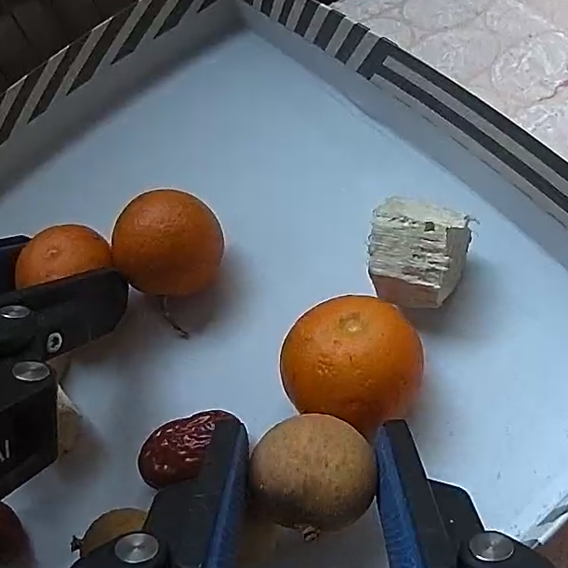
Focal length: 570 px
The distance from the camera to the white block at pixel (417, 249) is 13.9 cm.
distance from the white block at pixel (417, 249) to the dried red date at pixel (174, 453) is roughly 7.8 cm
